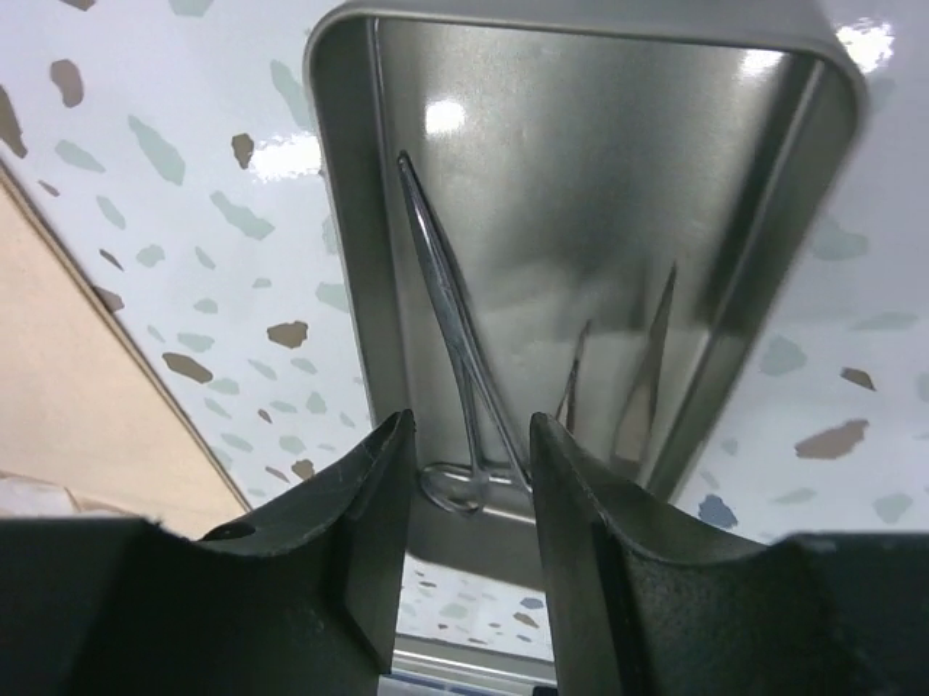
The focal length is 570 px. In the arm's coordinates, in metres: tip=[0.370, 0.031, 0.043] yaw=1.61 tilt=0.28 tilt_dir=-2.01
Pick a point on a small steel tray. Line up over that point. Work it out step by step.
Small steel tray: at (595, 144)
Spot straight below the gripper: (497, 348)
Offset right in the image ≈ 0.021 m
Offset up in the image ≈ 0.065 m
Image right, in the arm's axes = (cos(yaw), sin(yaw)) = (cos(1.61), sin(1.61)) = (-0.039, 0.999)
Image up, in the arm's axes = (-sin(yaw), cos(yaw)) = (-0.999, -0.039)
Move = offset right × image right + offset up × image up = 0.021 × (-0.039, 0.999) + 0.065 × (-0.999, -0.039) = (-0.066, 0.018) m
Target = tip + move = (0.370, 0.031) + (-0.066, 0.018) = (0.304, 0.049) m
Length of the move = √((-0.066)² + 0.018²) = 0.068 m
Already lined up (within 0.02 m)? 0.068 ≥ 0.02, so no
